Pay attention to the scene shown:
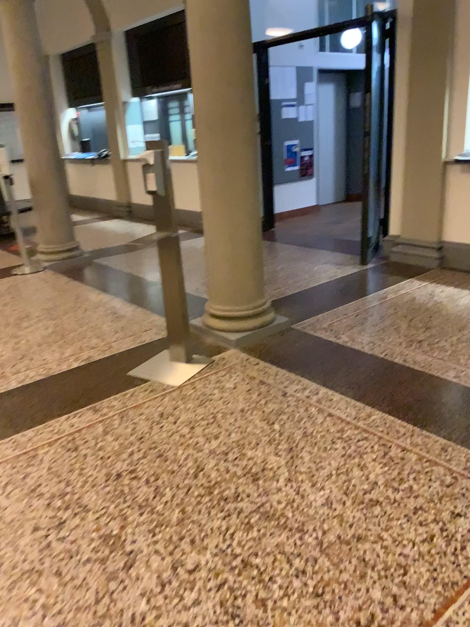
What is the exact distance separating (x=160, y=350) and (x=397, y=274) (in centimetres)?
240

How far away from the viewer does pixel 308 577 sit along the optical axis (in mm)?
1710

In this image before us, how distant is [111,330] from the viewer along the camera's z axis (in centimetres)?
393

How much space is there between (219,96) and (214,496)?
2.31 meters

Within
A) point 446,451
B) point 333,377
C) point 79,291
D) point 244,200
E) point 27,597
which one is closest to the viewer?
point 27,597

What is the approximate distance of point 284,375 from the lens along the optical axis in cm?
310

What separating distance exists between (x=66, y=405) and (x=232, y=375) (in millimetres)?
951

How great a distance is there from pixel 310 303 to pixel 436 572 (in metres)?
2.64

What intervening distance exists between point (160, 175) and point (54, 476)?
5.41 feet

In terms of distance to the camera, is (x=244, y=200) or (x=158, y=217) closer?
(x=158, y=217)

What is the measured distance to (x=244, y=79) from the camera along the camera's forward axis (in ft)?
10.3

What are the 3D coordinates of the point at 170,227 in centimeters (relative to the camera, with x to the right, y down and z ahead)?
(-37, -50, 304)

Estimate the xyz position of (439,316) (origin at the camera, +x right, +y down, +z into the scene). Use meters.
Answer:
(1.45, 0.02, 3.73)

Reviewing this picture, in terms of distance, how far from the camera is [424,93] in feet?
15.2

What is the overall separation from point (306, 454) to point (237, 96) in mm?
2119

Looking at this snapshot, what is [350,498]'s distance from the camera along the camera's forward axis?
2.06m

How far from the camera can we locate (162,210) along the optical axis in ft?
9.83

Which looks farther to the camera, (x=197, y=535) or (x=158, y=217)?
(x=158, y=217)

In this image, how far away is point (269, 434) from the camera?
2.52 m

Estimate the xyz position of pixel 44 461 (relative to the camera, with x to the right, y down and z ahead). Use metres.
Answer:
(-0.87, 0.68, 2.41)

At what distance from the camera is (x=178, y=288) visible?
3.25 metres

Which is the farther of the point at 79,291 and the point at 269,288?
the point at 79,291

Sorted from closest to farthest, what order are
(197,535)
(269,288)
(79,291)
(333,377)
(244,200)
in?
(197,535) < (333,377) < (244,200) < (269,288) < (79,291)
